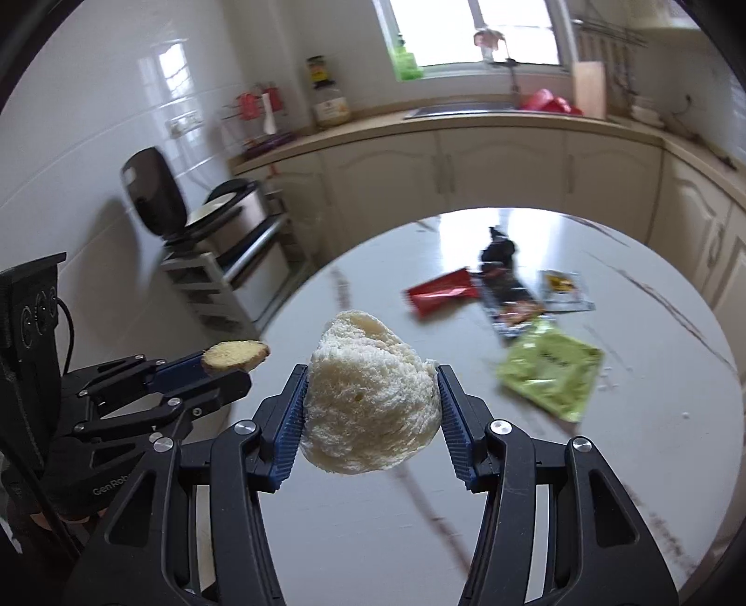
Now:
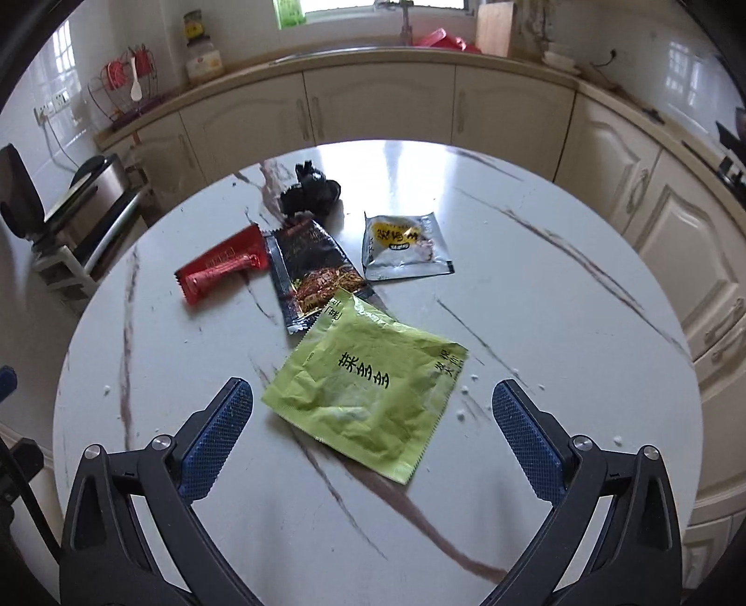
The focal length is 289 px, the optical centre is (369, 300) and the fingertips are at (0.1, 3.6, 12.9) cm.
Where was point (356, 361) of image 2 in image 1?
[549, 354]
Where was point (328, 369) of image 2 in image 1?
[534, 358]
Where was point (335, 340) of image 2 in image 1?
[536, 342]
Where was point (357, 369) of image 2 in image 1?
[549, 359]
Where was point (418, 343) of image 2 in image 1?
[580, 346]
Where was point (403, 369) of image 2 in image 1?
[574, 359]
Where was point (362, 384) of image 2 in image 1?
[553, 367]
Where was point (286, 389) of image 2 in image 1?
[508, 369]
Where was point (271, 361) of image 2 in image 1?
[492, 355]
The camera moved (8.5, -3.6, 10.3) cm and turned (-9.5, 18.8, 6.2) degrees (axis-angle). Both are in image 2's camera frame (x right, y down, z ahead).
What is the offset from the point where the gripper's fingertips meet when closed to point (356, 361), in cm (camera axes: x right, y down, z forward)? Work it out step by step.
In image 1: (549, 354)
Lens distortion: too large to triangulate
Depth by eye ≈ 14.5 cm
Right of the camera = (x − centre x) × depth / focal length = (356 − 369) × 14.5 / 289 = -0.7 cm
Down from the camera = (y − centre y) × depth / focal length = (361 − 300) × 14.5 / 289 = 3.1 cm
Offset = (right, down, depth) − fingertips = (-0.7, 3.1, 14.5) − (0.1, 3.6, 12.9) = (-0.8, -0.5, 1.6) cm
Between the fingers? no
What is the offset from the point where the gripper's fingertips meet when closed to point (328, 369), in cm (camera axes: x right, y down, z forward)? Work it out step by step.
In image 1: (534, 358)
Lens distortion: too large to triangulate
Depth by eye ≈ 14.2 cm
Right of the camera = (x − centre x) × depth / focal length = (328 − 369) × 14.2 / 289 = -2.0 cm
Down from the camera = (y − centre y) × depth / focal length = (369 − 300) × 14.2 / 289 = 3.4 cm
Offset = (right, down, depth) − fingertips = (-2.0, 3.4, 14.2) − (0.1, 3.6, 12.9) = (-2.1, -0.2, 1.3) cm
Between the fingers? maybe
